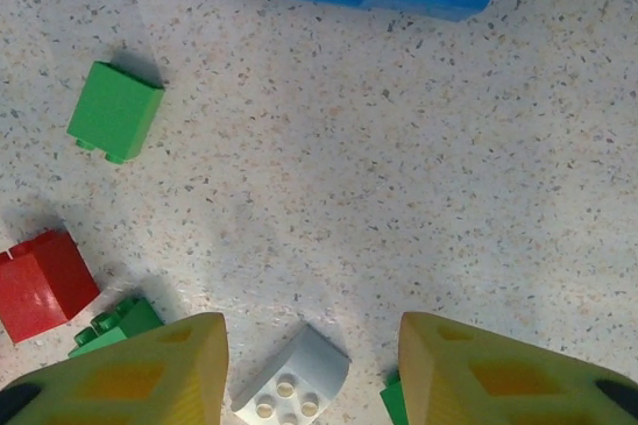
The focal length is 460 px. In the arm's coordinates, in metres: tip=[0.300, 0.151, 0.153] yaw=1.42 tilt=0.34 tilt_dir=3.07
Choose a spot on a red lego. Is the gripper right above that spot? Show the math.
Red lego: at (41, 284)
Going straight down, the gripper lands at: (318, 201)
Error right in the image ≈ -0.131 m
Error up in the image ≈ -0.035 m
Image right, in the arm's axes = (cos(yaw), sin(yaw)) = (cos(1.42), sin(1.42)) = (0.150, 0.989)
Image up, in the arm's axes = (-sin(yaw), cos(yaw)) = (-0.989, 0.150)
Move = error right × image right + error up × image up = -0.131 × (0.150, 0.989) + (-0.035) × (-0.989, 0.150) = (0.015, -0.135) m
Target = tip + move = (0.300, 0.151) + (0.015, -0.135) = (0.315, 0.016) m
Distance to move = √(0.015² + (-0.135)²) = 0.136 m
Lined up (within 0.02 m)? 0.136 ≥ 0.02, so no
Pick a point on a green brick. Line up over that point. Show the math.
Green brick: at (392, 397)
Going straight down, the gripper lands at: (318, 201)
Error right in the image ≈ 0.038 m
Error up in the image ≈ -0.101 m
Image right, in the arm's axes = (cos(yaw), sin(yaw)) = (cos(1.42), sin(1.42)) = (0.150, 0.989)
Image up, in the arm's axes = (-sin(yaw), cos(yaw)) = (-0.989, 0.150)
Move = error right × image right + error up × image up = 0.038 × (0.150, 0.989) + (-0.101) × (-0.989, 0.150) = (0.106, 0.022) m
Target = tip + move = (0.300, 0.151) + (0.106, 0.022) = (0.406, 0.173) m
Distance to move = √(0.106² + 0.022²) = 0.108 m
Lined up before moving (within 0.02 m)? 0.108 ≥ 0.02, so no
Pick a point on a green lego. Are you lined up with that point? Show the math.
Green lego: at (119, 104)
Going straight down, the gripper lands at: (318, 201)
Error right in the image ≈ -0.093 m
Error up in the image ≈ 0.050 m
Image right, in the arm's axes = (cos(yaw), sin(yaw)) = (cos(1.42), sin(1.42)) = (0.150, 0.989)
Image up, in the arm's axes = (-sin(yaw), cos(yaw)) = (-0.989, 0.150)
Move = error right × image right + error up × image up = -0.093 × (0.150, 0.989) + 0.050 × (-0.989, 0.150) = (-0.063, -0.084) m
Target = tip + move = (0.300, 0.151) + (-0.063, -0.084) = (0.237, 0.067) m
Distance to move = √((-0.063)² + (-0.084)²) = 0.105 m
Lined up (within 0.02 m)? 0.105 ≥ 0.02, so no
